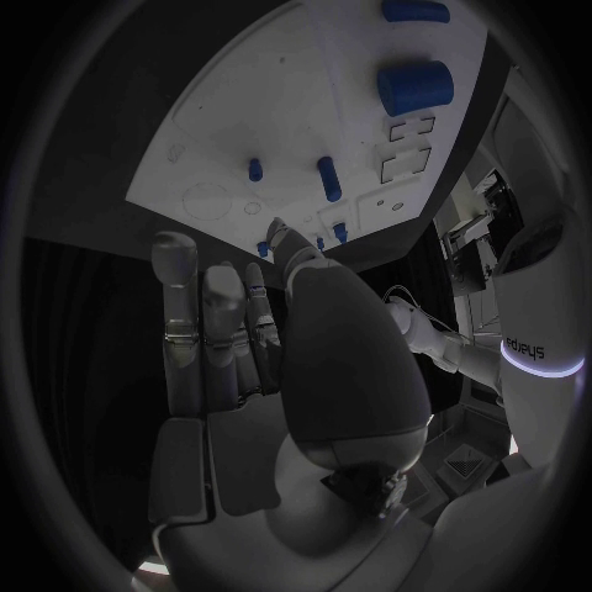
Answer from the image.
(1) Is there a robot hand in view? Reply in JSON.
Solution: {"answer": "yes"}
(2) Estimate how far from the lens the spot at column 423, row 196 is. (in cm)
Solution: About 24.4 cm.
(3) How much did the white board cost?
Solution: The photo can't show what the board cost.
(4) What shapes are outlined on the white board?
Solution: Circles and rectangles
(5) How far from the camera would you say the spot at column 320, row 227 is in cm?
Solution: Roughly 29.7 cm.
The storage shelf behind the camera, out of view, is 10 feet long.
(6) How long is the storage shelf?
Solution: 10 feet
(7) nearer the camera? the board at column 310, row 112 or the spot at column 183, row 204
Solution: The board at column 310, row 112 is nearer.
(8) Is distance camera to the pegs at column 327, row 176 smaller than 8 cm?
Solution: No.
